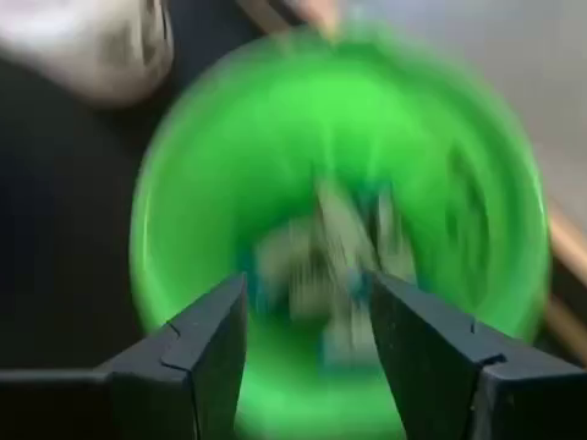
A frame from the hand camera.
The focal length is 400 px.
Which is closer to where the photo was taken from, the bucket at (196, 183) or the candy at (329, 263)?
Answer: The bucket.
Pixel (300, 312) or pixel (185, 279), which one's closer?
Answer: Pixel (185, 279).
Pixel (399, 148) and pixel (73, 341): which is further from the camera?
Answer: Pixel (73, 341).
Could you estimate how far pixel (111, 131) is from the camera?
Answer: About 34.3cm.
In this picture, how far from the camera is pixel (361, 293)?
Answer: About 24.0cm.
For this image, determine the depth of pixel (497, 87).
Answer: About 127.5cm.
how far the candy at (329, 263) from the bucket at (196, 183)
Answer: About 9.8cm.
